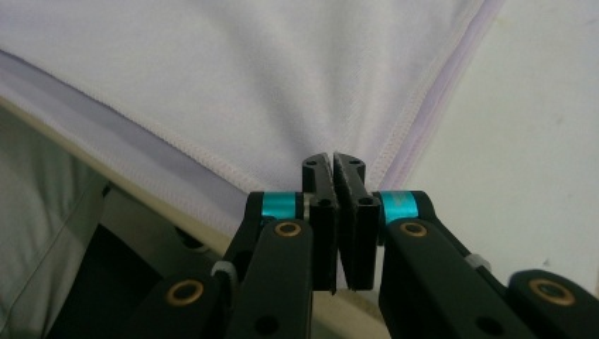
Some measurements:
what depth is the cloth @ 233,78 at
A) 29.7 centimeters
B) 17.0 centimeters
B)
Estimate how far from the lens the point at 211,160 is.
A) 18.6 centimeters
B) 12.9 centimeters
C) 26.6 centimeters
D) 9.0 centimeters
B)
Which of the point at 328,125 and the point at 464,81 is at the greater distance from the camera?
A) the point at 464,81
B) the point at 328,125
A)
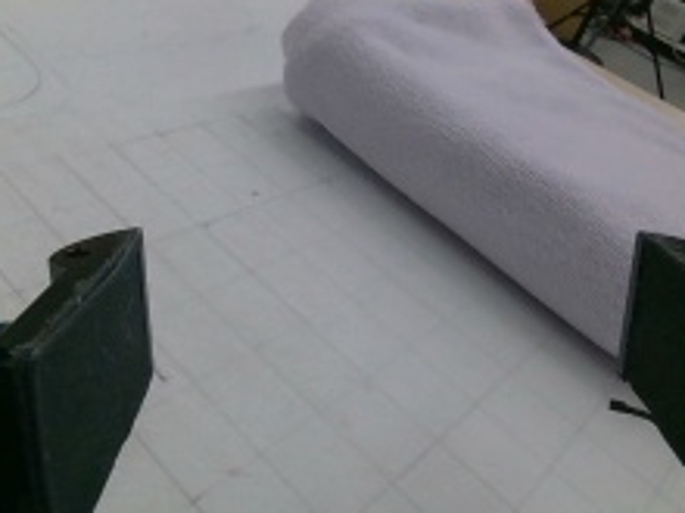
what depth is the towel @ 533,163 at
A) 38.3 centimeters
B) 67.3 centimeters
C) 12.4 centimeters
D) 21.8 centimeters
D)
Estimate how far from the lens the point at 649,66 is.
A) 278.1 centimeters
B) 591.1 centimeters
C) 130.8 centimeters
A)
Which of the point at 484,10 and the point at 530,355 is at the greater distance from the camera?
A) the point at 530,355
B) the point at 484,10
B)
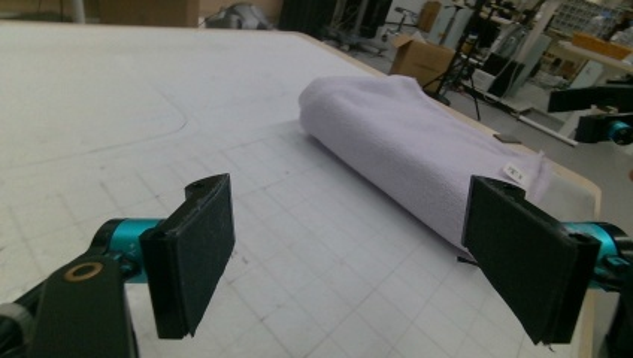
what depth is the towel @ 403,149 at
A) 49.0 centimeters
B) 22.5 centimeters
B)
Estimate how far from the lens the gridded white mat @ 112,90 is.
A) 13.6 centimeters
B) 26.5 centimeters
B)
Which of the point at 376,24 and the point at 523,48 is at the greater distance from the camera?
A) the point at 376,24
B) the point at 523,48
A)
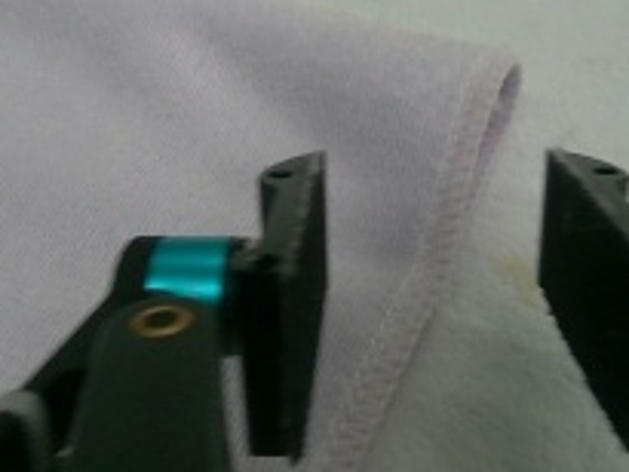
what depth is the point at 440,127 at
A) 20.6 centimeters
B) 11.6 centimeters
C) 6.6 centimeters
D) 36.5 centimeters
B)
Estimate how far from the lens the point at 182,289 is.
A) 7.8 centimeters
B) 14.0 centimeters
C) 25.4 centimeters
D) 4.3 centimeters
A)
Which of the towel @ 455,216 and the point at 532,90 is at the greater distance from the camera?
A) the towel @ 455,216
B) the point at 532,90
B)
